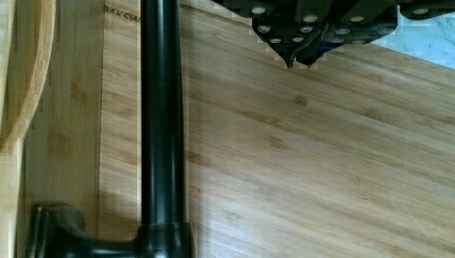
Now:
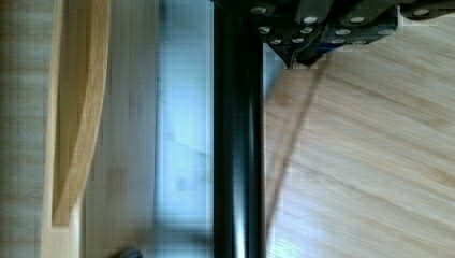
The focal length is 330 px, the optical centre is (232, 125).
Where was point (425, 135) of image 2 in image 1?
[114, 125]
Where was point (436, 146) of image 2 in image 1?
[123, 134]
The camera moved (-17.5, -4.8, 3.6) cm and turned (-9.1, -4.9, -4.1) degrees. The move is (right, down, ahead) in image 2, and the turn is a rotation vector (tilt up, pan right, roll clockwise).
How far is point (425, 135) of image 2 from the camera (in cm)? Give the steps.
In image 1: (114, 125)
Lens distortion: small
Corrected for the turn = (114, 125) rotated by (9.1, 4.9, 4.1) degrees = (146, 65)
Shift in x = 146 - 425 = -279 px
Pixels from centre = 146 - 232 = -86 px
Depth = (focal length * move right - pixels from centre * move ahead) / shift = (330 * (-17.5) - (-86) * 3.6) / (-279) = (-5775 - (-309.6)) / (-279) = -5465.4 / (-279) = 19.6 cm
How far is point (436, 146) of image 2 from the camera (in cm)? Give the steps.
In image 1: (123, 134)
Lens distortion: small
Corrected for the turn = (123, 134) rotated by (9.1, 4.9, 4.1) degrees = (154, 75)
Shift in x = 154 - 436 = -282 px
Pixels from centre = 154 - 232 = -78 px
Depth = (focal length * move right - pixels from centre * move ahead) / shift = (330 * (-17.5) - (-78) * 3.6) / (-282) = (-5775 - (-280.8)) / (-282) = -5494.2 / (-282) = 19.5 cm
